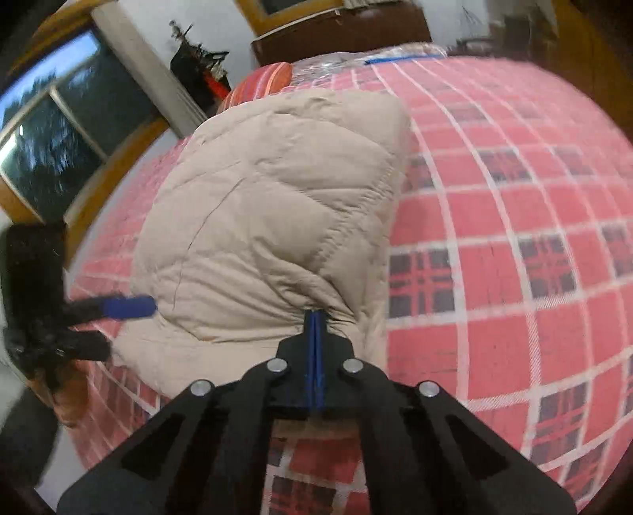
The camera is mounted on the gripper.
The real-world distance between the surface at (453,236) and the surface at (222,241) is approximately 14.0 centimeters.
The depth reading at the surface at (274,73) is 117.8 centimeters.
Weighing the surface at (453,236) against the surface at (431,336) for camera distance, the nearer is the surface at (431,336).
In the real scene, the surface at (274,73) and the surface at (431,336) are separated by 164.1 centimeters, point to point.
